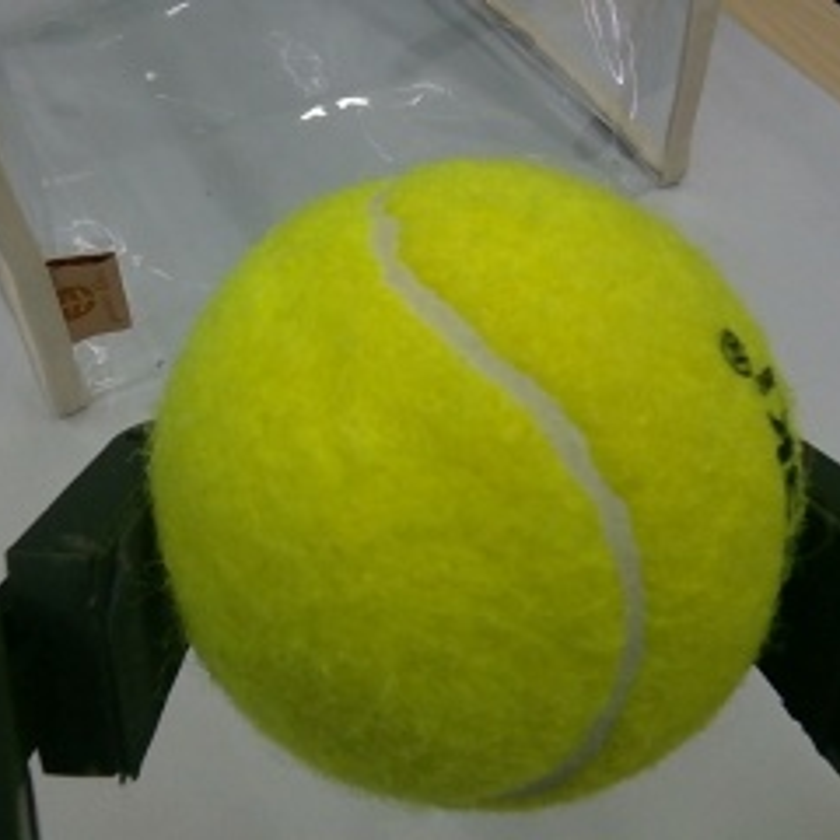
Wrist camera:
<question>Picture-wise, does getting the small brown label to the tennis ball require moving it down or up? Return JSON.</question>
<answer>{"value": "down"}</answer>
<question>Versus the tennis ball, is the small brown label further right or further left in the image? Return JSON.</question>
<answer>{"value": "left"}</answer>
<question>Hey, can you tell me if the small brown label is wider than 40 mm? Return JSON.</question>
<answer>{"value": false}</answer>
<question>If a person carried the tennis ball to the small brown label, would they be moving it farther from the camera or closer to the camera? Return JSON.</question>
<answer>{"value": "farther"}</answer>
